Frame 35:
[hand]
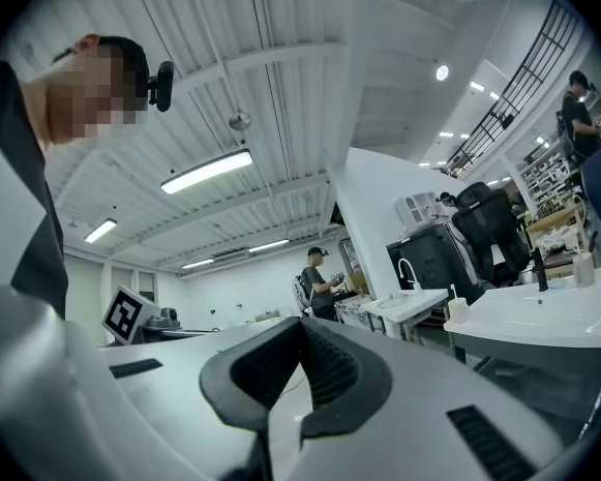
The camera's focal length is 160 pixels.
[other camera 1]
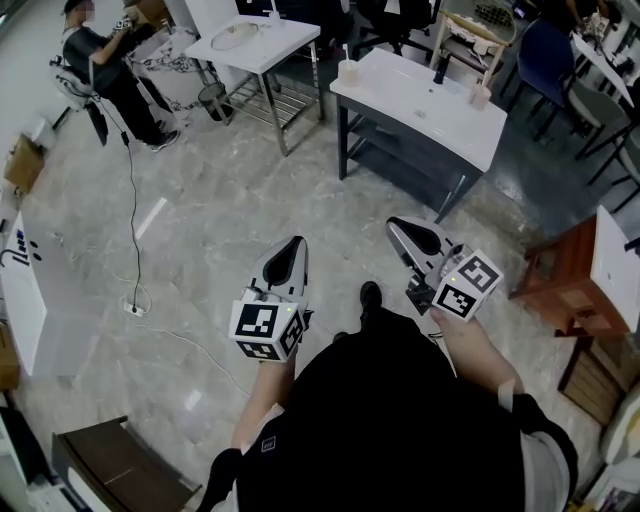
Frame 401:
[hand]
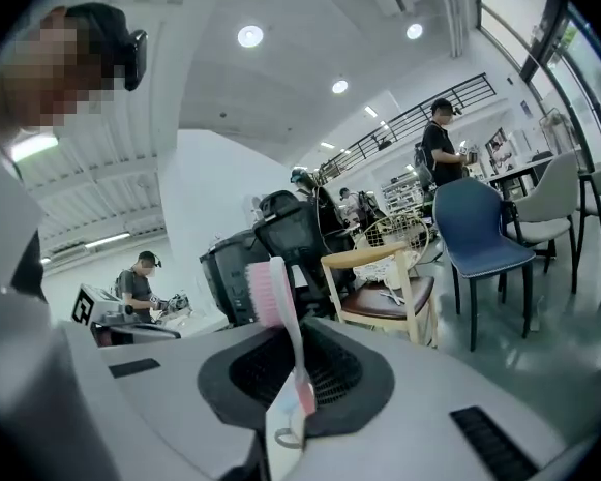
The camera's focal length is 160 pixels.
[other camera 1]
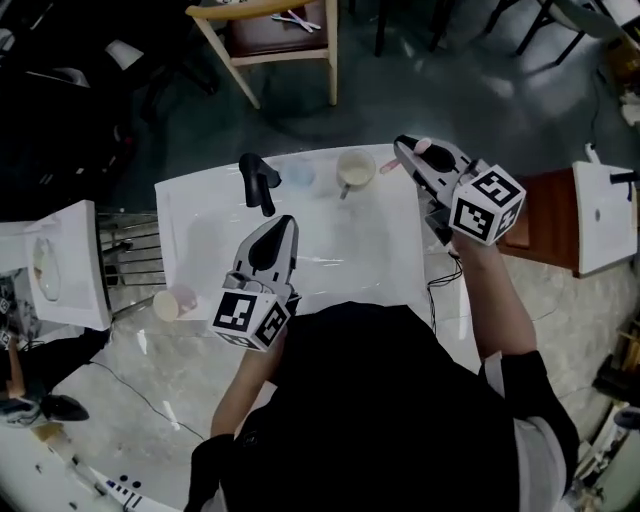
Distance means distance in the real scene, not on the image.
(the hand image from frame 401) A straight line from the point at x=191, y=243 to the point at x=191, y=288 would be 0.5 m long.
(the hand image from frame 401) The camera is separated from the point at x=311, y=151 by 6.6 m.
